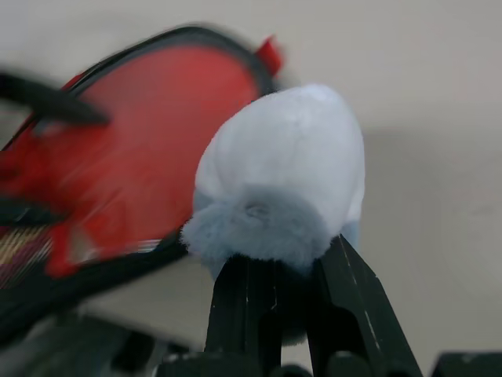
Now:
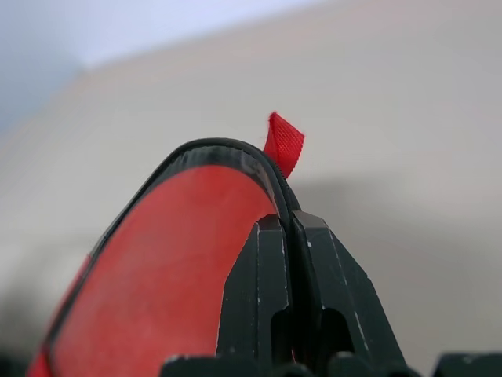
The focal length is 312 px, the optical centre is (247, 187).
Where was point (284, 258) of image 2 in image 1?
on the gripper
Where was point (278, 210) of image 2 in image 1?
on the gripper
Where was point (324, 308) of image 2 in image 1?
on the gripper
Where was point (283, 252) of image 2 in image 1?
on the gripper
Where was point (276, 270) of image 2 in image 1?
on the gripper
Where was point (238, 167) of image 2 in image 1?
moved
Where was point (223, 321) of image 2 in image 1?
on the gripper
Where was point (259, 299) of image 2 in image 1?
on the gripper
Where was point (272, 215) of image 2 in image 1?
on the gripper
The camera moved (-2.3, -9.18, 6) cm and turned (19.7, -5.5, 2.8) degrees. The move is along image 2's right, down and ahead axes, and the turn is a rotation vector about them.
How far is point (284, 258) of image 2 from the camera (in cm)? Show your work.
In image 1: it moves with the camera, so can't triangulate
Estimated depth: about 7.2 cm
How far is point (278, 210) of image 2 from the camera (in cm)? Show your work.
In image 1: it moves with the camera, so can't triangulate
Estimated depth: about 9.6 cm
